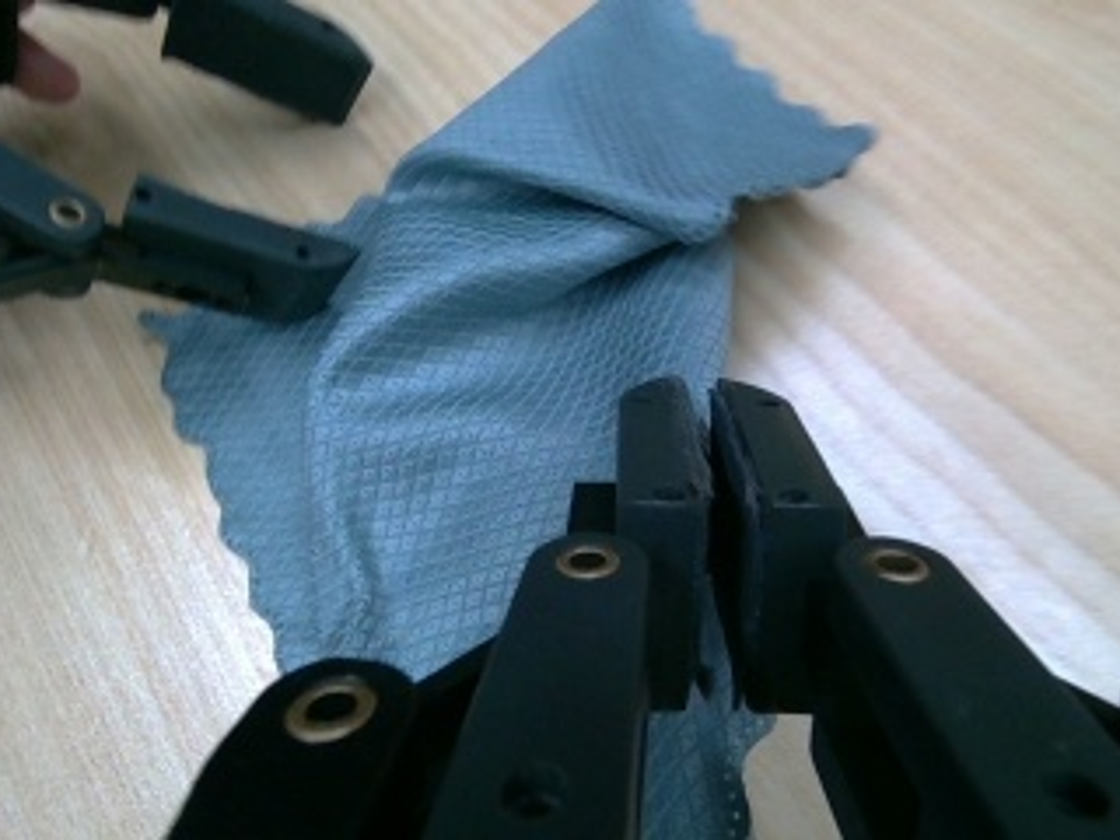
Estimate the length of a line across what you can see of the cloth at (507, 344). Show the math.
True span ≈ 15.6 cm
Endpoints: (228, 542), (823, 122)
Apparent span = √((823 - 228)² + (542 - 122)²) = 728 px
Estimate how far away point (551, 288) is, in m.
0.132
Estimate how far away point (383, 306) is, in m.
0.129
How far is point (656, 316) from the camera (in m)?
0.129
